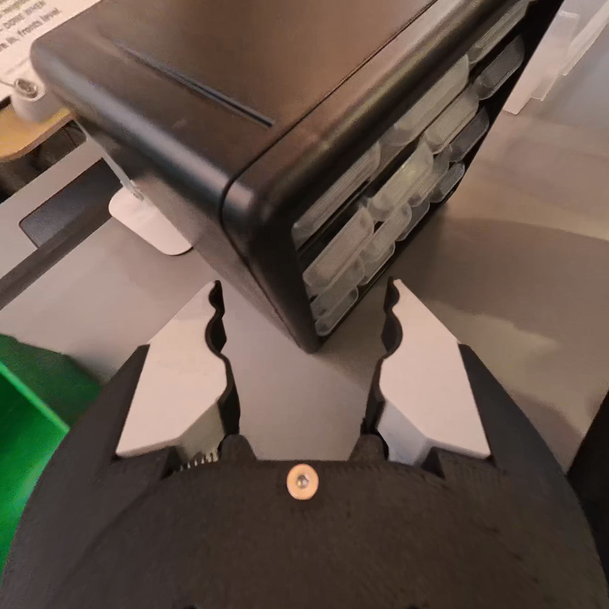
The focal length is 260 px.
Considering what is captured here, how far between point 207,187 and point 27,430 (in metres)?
0.362

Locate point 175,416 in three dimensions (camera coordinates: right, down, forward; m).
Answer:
(-0.033, 0.028, 0.065)

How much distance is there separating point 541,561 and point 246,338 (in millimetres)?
260

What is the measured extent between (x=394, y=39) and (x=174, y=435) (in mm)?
144

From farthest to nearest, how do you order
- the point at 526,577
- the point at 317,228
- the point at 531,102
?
the point at 531,102
the point at 317,228
the point at 526,577

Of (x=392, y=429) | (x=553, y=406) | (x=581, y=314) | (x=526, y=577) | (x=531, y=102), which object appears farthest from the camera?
(x=531, y=102)

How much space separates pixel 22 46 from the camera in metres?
0.181

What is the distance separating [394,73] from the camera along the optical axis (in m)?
0.087

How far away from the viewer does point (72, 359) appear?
0.968 feet

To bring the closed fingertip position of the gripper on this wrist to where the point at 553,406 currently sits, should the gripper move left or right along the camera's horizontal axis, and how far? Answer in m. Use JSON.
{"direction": "right", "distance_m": 0.221}

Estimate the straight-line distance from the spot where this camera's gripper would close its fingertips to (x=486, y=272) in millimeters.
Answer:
235

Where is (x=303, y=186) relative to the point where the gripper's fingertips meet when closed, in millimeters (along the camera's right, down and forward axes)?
(-1, -21, -72)

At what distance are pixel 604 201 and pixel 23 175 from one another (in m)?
2.379

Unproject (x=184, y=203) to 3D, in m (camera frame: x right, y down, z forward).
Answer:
(-0.047, -0.040, 0.100)

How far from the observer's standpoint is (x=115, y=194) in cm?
37.7

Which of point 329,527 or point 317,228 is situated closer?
point 329,527

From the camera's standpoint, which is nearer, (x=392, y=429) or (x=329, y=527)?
(x=329, y=527)

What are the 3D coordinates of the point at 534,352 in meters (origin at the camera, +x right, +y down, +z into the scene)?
(0.220, 0.046, 0.244)

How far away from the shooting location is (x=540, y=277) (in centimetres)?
26.9

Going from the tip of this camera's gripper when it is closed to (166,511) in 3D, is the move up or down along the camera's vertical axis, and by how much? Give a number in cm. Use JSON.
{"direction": "down", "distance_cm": 5.2}

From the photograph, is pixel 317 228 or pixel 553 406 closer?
pixel 317 228

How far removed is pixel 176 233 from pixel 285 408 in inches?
10.41

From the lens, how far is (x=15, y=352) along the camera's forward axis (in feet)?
0.734

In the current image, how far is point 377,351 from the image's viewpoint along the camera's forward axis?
0.857ft

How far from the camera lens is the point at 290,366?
265 mm

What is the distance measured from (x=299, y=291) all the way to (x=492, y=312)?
0.774 ft

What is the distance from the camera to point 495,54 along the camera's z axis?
153mm
